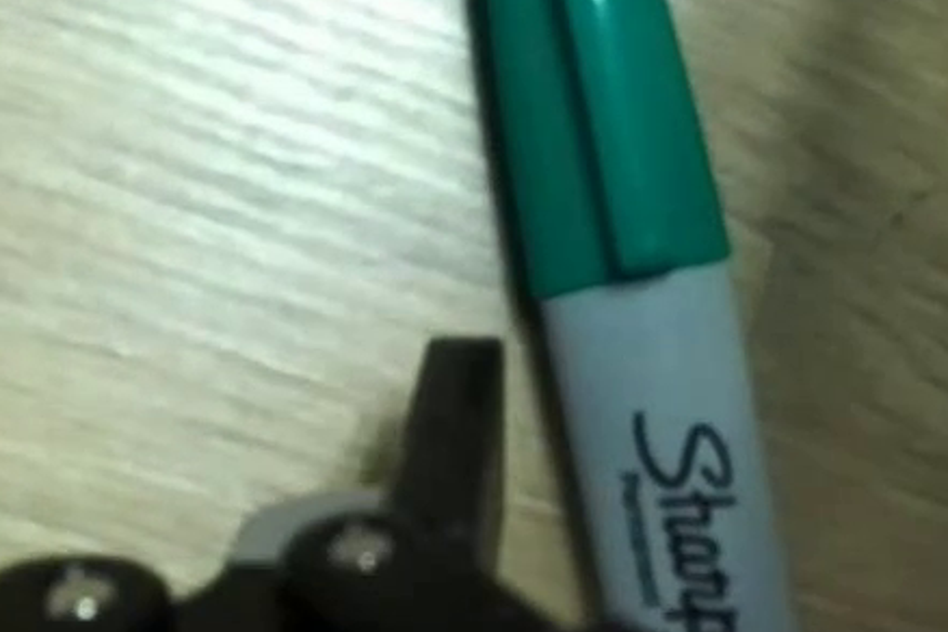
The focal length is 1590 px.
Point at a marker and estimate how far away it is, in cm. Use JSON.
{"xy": [581, 55], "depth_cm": 18.3}
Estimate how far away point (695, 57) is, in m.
0.202
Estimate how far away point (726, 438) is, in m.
0.184
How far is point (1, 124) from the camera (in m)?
0.182
